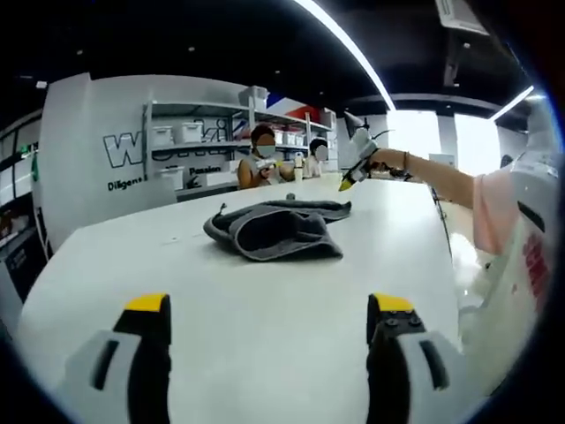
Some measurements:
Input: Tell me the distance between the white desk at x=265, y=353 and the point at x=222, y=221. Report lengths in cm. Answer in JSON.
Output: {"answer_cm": 31.4}
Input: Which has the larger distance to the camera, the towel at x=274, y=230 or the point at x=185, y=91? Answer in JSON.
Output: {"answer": "point at x=185, y=91"}
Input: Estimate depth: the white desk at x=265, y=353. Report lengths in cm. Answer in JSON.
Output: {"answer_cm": 14.3}
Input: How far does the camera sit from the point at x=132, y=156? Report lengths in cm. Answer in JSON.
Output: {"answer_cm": 177.5}
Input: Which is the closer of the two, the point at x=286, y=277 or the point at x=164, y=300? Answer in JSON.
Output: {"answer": "point at x=164, y=300"}
